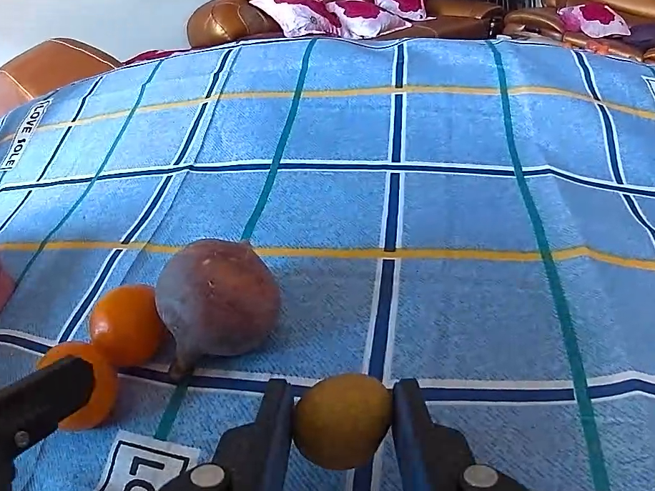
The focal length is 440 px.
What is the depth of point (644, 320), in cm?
16.4
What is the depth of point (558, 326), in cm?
16.7
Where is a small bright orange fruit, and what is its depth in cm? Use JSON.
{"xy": [124, 323], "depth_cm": 16.2}
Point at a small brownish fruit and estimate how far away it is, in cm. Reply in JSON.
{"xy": [342, 417], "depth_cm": 10.9}
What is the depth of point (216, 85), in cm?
33.4
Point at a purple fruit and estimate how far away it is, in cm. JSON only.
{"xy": [216, 294], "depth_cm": 15.2}
